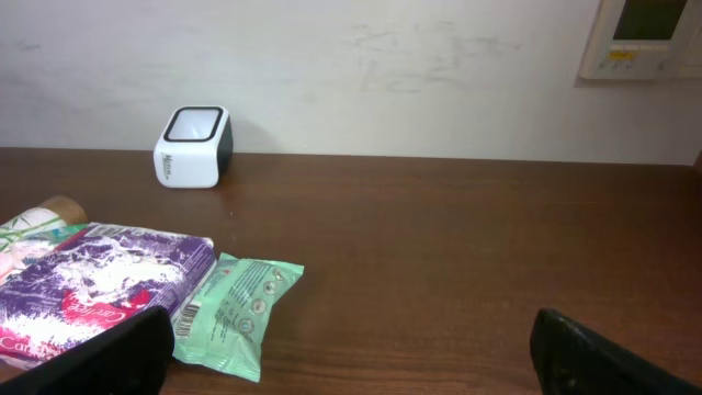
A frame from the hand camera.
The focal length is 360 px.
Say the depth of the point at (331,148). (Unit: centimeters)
approximately 62.3 cm

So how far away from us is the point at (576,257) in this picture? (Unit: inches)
approximately 15.4 in

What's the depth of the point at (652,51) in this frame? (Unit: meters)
approximately 0.511 m

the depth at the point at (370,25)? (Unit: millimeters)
approximately 522 mm

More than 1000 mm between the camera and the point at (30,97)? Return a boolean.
false

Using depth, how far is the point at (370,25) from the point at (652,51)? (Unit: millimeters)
approximately 410 mm

